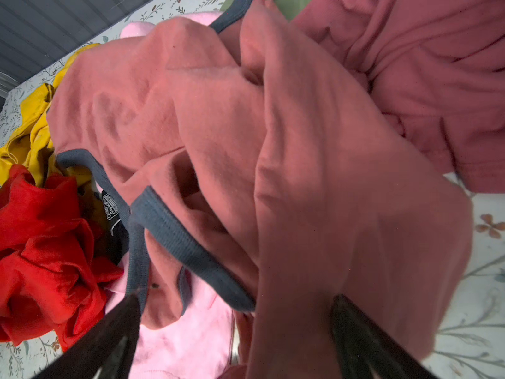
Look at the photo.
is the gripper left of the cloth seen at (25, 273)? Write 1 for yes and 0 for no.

0

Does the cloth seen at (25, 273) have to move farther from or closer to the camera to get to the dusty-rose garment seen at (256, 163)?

closer

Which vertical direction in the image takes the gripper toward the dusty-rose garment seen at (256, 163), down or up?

up

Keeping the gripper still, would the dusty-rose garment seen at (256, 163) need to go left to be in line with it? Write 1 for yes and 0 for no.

1

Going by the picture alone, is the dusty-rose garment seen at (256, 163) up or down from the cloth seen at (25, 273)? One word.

up

